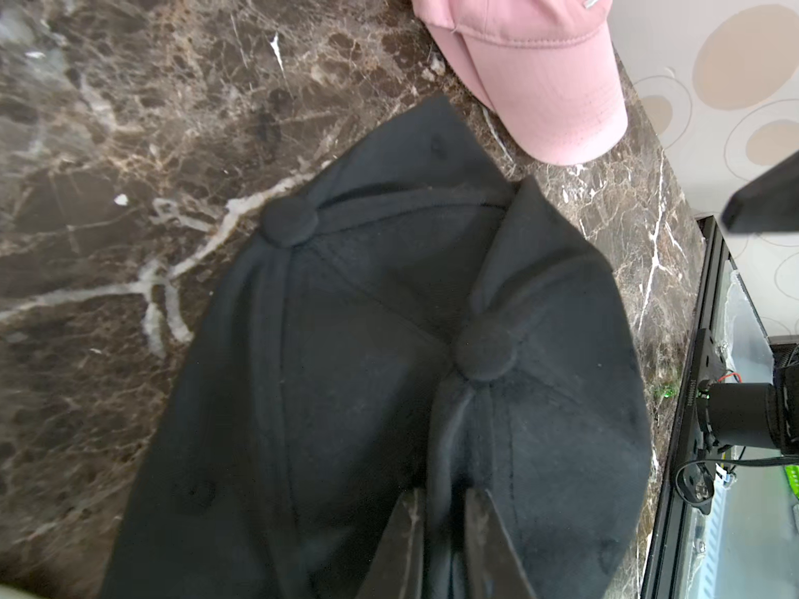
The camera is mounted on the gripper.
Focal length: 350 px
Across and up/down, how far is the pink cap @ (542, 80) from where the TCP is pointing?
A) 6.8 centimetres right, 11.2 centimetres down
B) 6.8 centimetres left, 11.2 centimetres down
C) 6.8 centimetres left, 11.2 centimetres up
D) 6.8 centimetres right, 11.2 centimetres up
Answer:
D
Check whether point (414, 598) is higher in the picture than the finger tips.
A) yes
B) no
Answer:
B
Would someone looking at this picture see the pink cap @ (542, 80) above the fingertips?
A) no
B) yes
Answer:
B
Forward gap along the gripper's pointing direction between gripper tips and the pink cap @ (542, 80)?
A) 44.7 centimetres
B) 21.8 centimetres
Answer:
B
